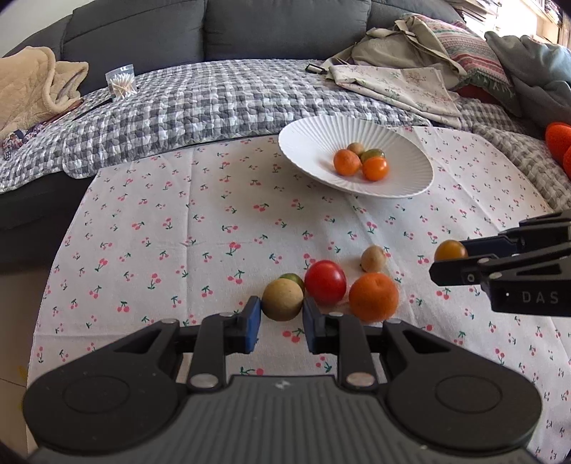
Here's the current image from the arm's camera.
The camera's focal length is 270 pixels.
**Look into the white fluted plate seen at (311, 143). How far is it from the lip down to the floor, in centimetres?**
3.5 cm

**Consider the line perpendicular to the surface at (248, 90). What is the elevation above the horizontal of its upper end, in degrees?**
81°

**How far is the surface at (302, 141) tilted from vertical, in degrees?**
62°

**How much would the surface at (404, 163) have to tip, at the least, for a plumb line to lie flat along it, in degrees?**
65°

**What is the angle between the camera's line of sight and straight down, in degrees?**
43°

